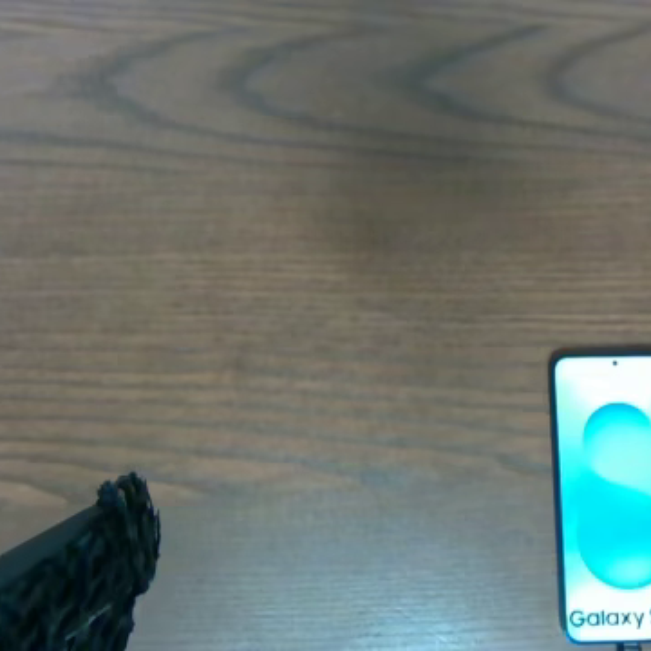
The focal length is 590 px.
* **end effector to the phone at (617, 424) axial (inches):** 8
* **lateral correction for the phone at (617, 424):** right
